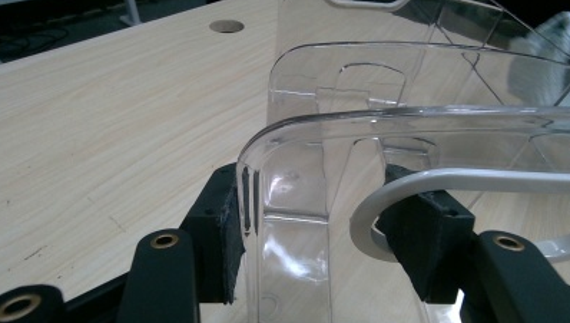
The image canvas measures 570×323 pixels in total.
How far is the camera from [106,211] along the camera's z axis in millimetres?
216

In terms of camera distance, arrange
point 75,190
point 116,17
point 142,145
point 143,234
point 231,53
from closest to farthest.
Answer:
point 143,234 < point 75,190 < point 142,145 < point 231,53 < point 116,17

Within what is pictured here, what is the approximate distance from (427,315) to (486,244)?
142mm

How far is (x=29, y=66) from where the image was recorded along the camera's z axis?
1.120 feet

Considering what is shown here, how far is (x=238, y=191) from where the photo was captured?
0.290 ft

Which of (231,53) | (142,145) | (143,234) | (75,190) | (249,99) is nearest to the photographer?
(143,234)

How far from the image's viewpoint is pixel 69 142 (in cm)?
26.2

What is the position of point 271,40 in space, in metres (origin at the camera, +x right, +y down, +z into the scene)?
(-0.018, -0.163, 0.424)

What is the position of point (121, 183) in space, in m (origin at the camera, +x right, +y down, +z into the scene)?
(-0.124, 0.016, 0.235)

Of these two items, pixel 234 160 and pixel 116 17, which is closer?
pixel 234 160

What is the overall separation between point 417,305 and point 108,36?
1.478ft

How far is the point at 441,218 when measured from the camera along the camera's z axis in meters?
0.070

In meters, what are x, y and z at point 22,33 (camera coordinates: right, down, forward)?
(-1.451, -0.704, 1.729)

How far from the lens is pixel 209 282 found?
0.076 metres

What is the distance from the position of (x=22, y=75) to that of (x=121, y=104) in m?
0.124

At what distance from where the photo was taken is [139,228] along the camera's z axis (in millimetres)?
208

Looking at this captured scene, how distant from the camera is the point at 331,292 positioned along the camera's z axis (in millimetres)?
187

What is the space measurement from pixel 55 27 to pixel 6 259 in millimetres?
2156

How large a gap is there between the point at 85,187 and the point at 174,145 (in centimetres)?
7.3

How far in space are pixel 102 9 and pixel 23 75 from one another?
84.19 inches

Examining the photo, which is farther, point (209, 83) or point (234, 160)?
point (209, 83)

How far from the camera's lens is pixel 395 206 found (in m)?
0.088

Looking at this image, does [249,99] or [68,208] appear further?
[249,99]
